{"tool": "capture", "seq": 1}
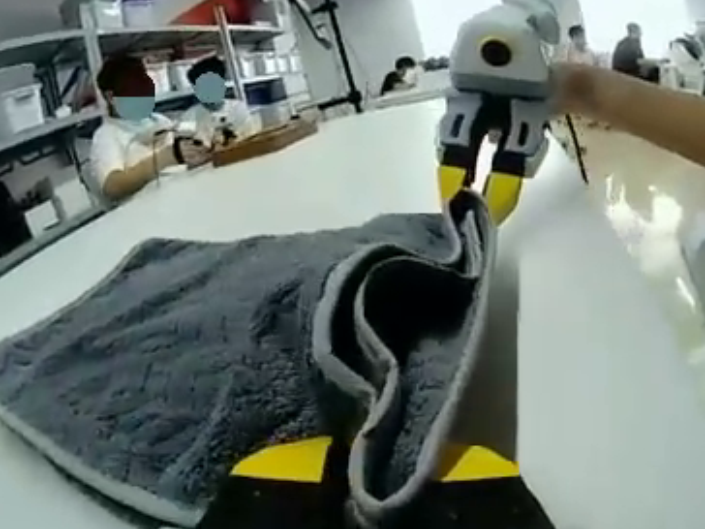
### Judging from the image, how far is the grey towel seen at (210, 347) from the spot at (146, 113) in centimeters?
about 171.1cm

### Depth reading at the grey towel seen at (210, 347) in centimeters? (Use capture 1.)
about 19.0cm

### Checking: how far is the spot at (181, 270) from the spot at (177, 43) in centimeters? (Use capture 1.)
about 373.0cm

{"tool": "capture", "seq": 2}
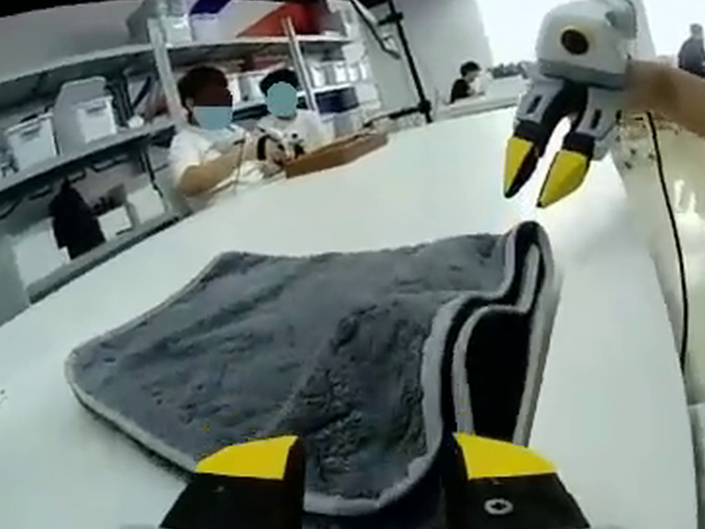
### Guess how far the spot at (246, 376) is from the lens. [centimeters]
about 22.6cm

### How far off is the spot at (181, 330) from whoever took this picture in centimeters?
about 29.6cm

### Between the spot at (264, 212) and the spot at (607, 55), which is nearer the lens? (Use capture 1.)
the spot at (264, 212)

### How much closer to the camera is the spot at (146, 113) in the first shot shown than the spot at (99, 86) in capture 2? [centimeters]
38.0cm

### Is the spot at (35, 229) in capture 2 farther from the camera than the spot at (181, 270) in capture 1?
yep

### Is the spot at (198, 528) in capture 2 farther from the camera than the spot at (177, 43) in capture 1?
nope

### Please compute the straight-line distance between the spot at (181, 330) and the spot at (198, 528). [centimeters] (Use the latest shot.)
about 25.4cm

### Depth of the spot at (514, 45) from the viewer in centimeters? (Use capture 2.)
about 487.8cm

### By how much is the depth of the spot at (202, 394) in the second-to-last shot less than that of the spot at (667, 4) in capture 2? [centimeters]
331.9cm

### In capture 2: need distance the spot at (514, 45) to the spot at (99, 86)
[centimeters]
about 520.1cm

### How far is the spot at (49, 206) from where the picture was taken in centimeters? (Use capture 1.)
about 199.2cm

